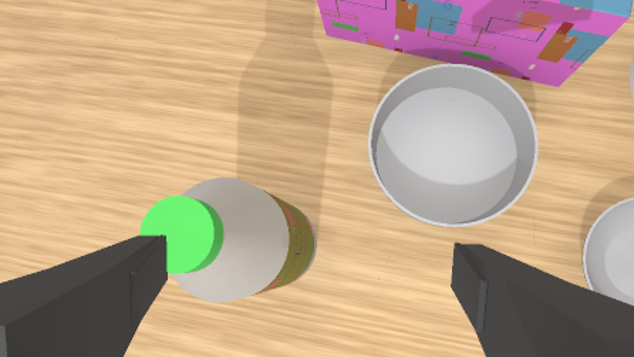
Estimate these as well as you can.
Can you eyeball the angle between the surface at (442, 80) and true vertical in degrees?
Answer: 5
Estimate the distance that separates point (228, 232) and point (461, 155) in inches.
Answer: 8.4
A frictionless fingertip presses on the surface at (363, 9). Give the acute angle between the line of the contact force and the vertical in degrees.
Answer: 90
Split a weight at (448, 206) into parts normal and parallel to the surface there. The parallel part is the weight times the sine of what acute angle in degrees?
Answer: 0
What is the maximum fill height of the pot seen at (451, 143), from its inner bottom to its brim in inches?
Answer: 1.5
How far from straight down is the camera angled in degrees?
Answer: 11
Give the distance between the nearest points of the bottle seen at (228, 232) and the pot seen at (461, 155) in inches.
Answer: 2.2
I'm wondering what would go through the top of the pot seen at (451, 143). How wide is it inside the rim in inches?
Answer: 4.1
